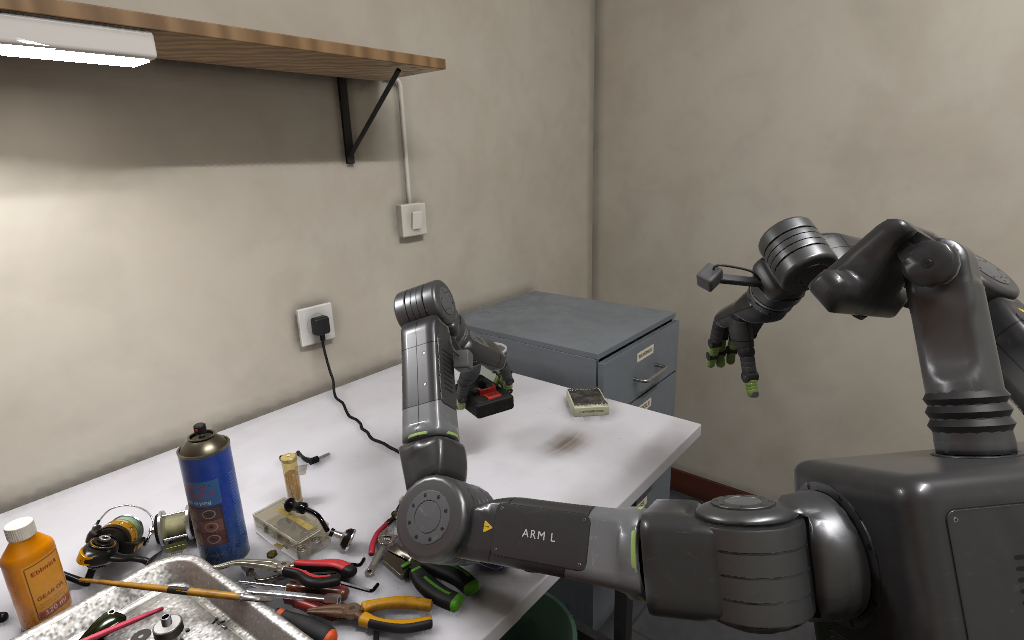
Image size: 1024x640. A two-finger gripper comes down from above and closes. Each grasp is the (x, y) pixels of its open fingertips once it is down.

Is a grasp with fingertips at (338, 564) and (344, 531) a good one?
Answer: Yes

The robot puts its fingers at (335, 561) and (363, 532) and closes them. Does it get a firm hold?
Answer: Yes

